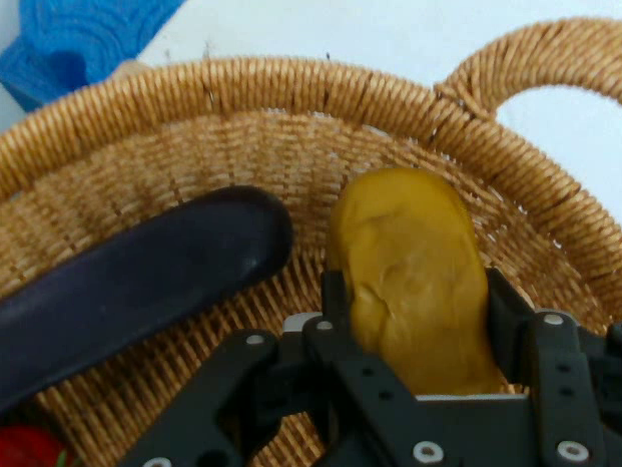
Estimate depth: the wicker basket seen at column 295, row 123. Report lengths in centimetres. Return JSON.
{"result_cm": 22.3}

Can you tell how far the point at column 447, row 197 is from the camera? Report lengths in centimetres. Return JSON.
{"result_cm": 19.1}

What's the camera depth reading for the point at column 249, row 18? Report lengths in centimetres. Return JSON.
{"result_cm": 32.2}

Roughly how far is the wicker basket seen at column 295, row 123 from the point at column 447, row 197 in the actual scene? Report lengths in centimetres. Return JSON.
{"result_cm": 6.5}

